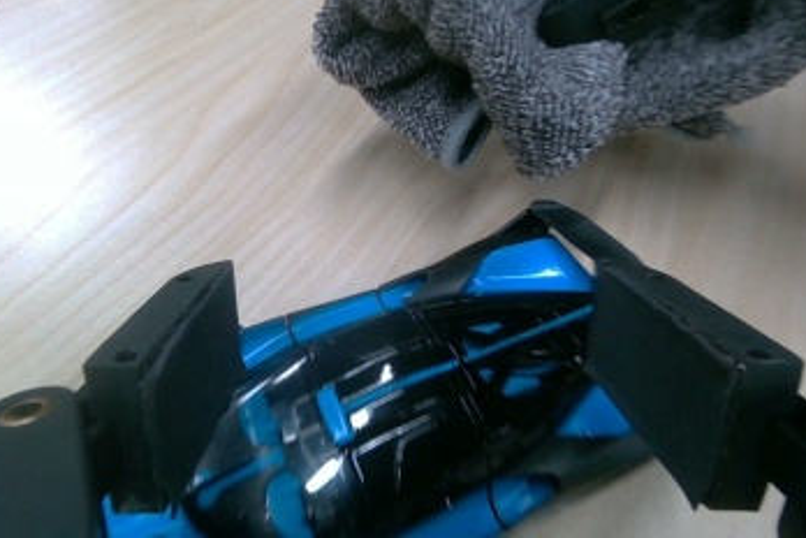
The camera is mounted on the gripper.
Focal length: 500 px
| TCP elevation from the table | 3.9 cm |
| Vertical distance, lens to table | 13.3 cm |
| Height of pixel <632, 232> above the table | 0.0 cm |
